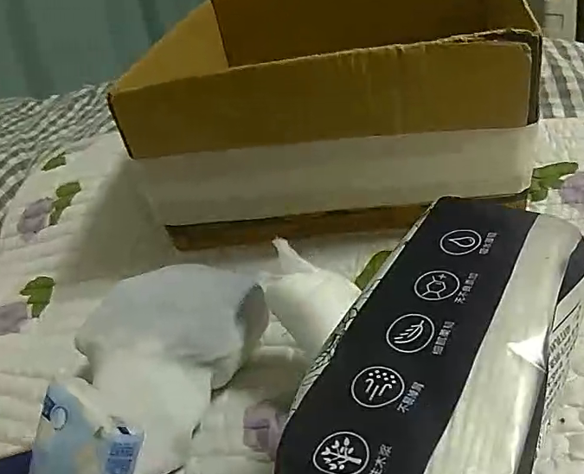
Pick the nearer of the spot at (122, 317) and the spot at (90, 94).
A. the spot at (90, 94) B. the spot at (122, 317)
B

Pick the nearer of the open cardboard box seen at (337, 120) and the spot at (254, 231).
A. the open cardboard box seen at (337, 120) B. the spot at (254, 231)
A

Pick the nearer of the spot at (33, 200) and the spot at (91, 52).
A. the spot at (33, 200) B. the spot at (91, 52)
A

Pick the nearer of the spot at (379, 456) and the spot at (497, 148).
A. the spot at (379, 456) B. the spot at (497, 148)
A

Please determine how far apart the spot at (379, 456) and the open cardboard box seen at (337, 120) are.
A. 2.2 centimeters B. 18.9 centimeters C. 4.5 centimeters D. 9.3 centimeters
B

